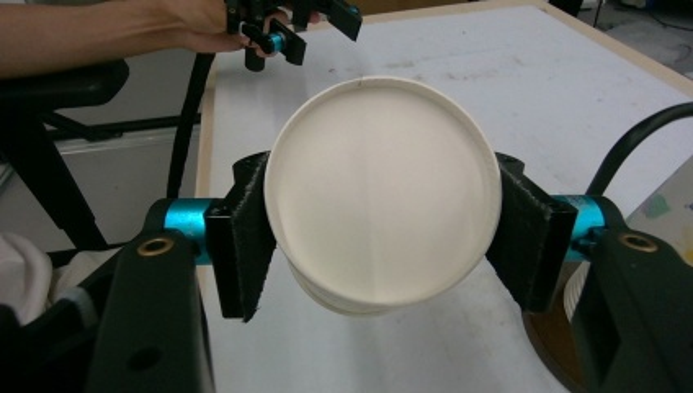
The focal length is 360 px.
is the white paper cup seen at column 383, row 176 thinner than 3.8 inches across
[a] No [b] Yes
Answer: [b] Yes
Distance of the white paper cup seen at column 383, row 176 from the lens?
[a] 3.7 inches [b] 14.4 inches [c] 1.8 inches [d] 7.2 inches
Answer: [a] 3.7 inches
